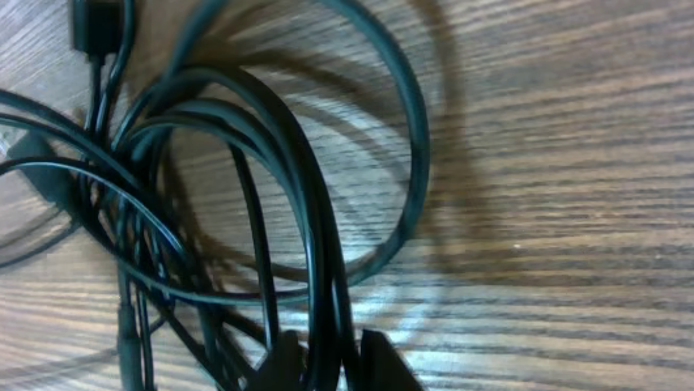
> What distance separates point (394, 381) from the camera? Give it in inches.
2.7
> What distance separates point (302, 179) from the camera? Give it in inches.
3.7
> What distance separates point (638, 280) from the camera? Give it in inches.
3.4
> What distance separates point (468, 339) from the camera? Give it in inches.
4.3
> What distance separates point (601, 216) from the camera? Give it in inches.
3.4
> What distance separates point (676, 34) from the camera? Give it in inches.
2.8
